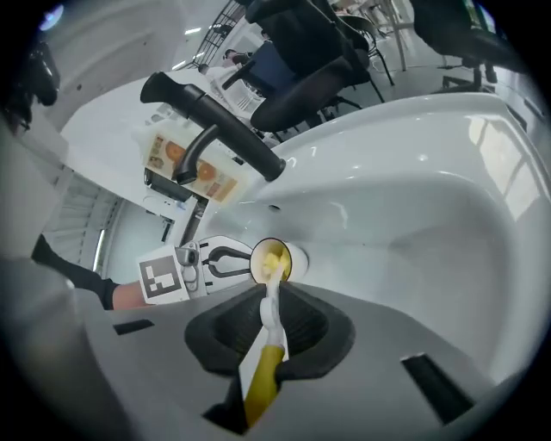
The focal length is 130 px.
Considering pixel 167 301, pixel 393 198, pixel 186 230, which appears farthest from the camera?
pixel 186 230

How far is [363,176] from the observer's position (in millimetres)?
113

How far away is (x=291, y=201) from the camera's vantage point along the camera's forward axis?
0.627 ft

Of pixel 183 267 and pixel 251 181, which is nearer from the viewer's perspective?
pixel 183 267

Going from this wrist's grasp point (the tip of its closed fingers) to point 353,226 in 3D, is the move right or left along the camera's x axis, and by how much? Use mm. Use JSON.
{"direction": "right", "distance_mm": 120}

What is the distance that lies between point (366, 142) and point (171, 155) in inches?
11.95

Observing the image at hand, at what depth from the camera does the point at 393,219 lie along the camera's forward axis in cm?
12.1

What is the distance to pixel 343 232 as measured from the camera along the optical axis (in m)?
0.187

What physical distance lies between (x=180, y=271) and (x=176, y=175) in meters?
0.135

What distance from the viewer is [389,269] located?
0.145 metres

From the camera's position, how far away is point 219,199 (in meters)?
0.283

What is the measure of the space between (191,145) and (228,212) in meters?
0.225

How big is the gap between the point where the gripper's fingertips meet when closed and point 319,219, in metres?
0.126

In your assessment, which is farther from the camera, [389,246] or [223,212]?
[223,212]

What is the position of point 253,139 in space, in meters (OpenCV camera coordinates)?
(-0.029, -0.110, 0.166)

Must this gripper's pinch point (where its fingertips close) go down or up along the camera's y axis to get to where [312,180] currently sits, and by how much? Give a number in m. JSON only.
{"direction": "up", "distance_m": 0.101}

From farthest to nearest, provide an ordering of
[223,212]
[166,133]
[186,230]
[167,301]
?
[186,230]
[223,212]
[166,133]
[167,301]

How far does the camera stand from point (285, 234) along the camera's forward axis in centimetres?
29.2

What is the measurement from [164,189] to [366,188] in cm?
184.9

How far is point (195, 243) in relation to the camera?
7.94 inches

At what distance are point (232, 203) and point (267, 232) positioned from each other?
11.3 cm

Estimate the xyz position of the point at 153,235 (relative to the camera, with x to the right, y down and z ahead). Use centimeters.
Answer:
(-274.1, 40.4, 231.2)

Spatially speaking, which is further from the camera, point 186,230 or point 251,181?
point 186,230

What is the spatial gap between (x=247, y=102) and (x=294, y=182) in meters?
1.338

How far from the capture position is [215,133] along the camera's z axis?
0.138 meters

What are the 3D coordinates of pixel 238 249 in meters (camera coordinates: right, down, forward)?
(-0.064, 0.057, 0.227)

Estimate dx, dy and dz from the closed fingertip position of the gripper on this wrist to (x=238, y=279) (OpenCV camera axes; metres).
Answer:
(-0.056, 0.056, 0.107)
